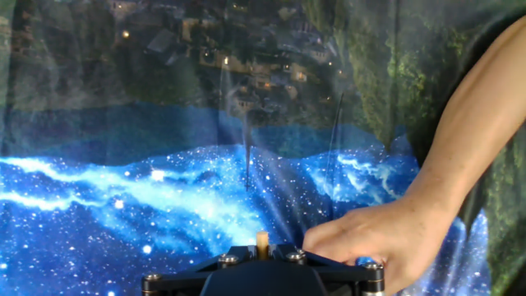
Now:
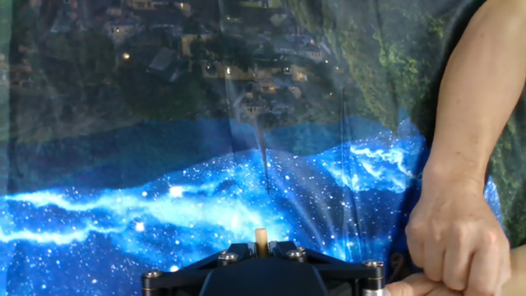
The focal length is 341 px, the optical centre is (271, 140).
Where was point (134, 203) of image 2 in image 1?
[116, 181]
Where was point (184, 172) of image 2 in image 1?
[168, 157]
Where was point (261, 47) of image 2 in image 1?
[264, 40]
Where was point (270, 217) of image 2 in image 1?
[247, 213]
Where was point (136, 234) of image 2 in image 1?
[114, 211]
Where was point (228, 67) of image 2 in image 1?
[226, 57]
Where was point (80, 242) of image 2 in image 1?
[63, 211]
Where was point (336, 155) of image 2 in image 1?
[322, 162]
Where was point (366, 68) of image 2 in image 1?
[371, 76]
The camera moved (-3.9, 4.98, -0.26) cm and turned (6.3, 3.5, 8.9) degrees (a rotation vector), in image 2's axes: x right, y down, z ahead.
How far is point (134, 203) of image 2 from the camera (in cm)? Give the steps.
Same point in image 1: (116, 181)
Lens distortion: small
With the camera's turn undone = (116, 181) rotated by (-6.3, -3.5, -8.9) degrees = (98, 248)
Disparity in y = 248 - 203 = 45 px
Pixels from centre = 248 - 140 = 108 px
Depth = (focal length * move down - pixels from centre * move ahead) / disparity = (341 * 4.98 - 108 * (-0.26)) / 45 = (1698.18 - (-28.08)) / 45 = 1726.26 / 45 = 38.4 cm
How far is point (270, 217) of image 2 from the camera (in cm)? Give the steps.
Same point in image 1: (247, 213)
Lens distortion: small
With the camera's turn undone = (247, 213) rotated by (-6.3, -3.5, -8.9) degrees = (240, 258)
Disparity in y = 258 - 217 = 41 px
Pixels from centre = 258 - 140 = 118 px
Depth = (focal length * move down - pixels from centre * move ahead) / disparity = (341 * 4.98 - 118 * (-0.26)) / 41 = (1698.18 - (-30.68)) / 41 = 1728.86 / 41 = 42.2 cm
